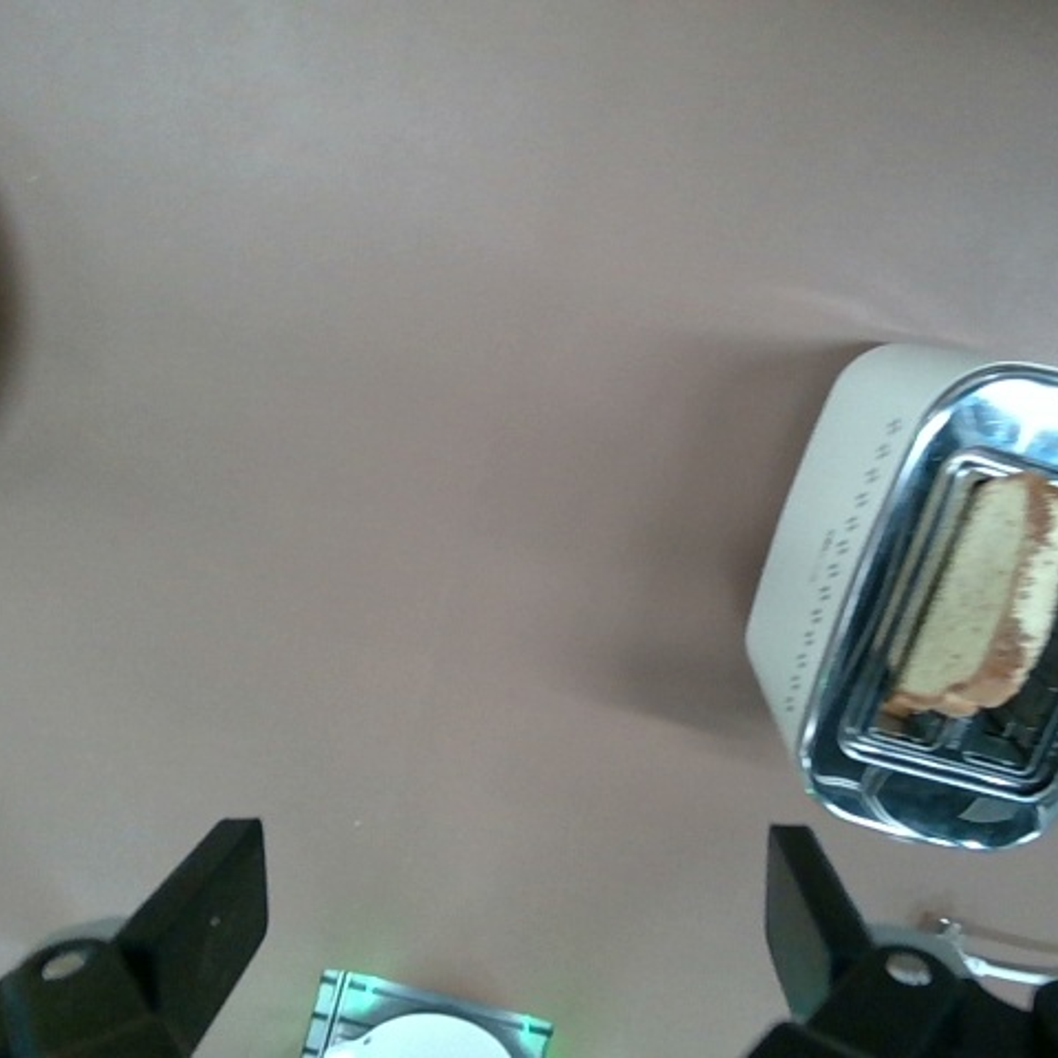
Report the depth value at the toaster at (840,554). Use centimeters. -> Around 44.0 centimeters
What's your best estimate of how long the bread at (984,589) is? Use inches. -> Around 4.3 inches
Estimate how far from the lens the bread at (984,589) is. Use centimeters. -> Around 36.2 centimeters
